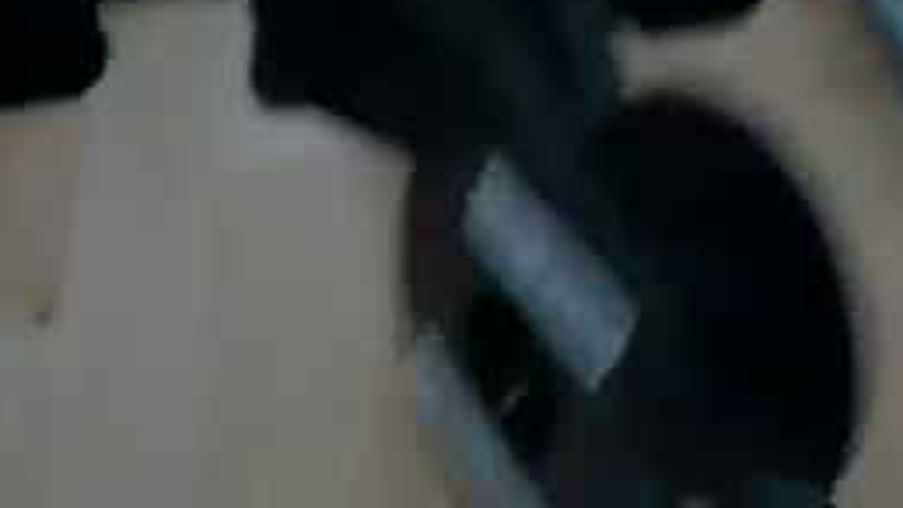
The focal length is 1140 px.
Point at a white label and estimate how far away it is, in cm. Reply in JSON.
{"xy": [565, 292], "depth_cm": 15.4}
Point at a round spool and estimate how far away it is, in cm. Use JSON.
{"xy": [635, 331], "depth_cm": 14.9}
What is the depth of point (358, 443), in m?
0.279
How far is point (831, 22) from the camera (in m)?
0.389
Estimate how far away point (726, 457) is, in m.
0.147
